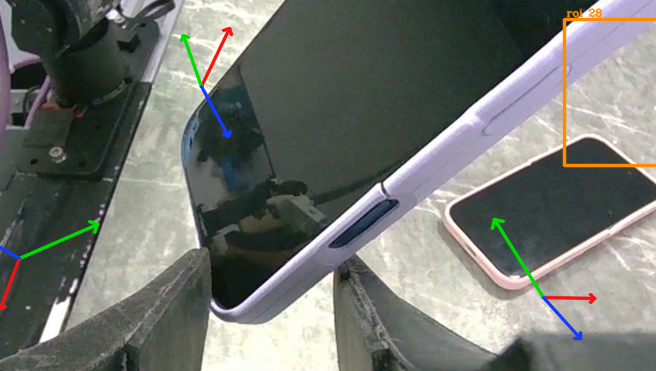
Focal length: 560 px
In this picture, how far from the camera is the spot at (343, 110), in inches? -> 4.8
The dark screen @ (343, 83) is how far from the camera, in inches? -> 4.9
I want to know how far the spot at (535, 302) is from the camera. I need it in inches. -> 14.3
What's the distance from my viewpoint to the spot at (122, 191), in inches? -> 16.4
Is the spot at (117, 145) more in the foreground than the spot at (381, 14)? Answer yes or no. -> no
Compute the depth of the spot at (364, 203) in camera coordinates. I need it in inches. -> 4.3
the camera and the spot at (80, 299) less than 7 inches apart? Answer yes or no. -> no
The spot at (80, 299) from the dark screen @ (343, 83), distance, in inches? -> 12.0
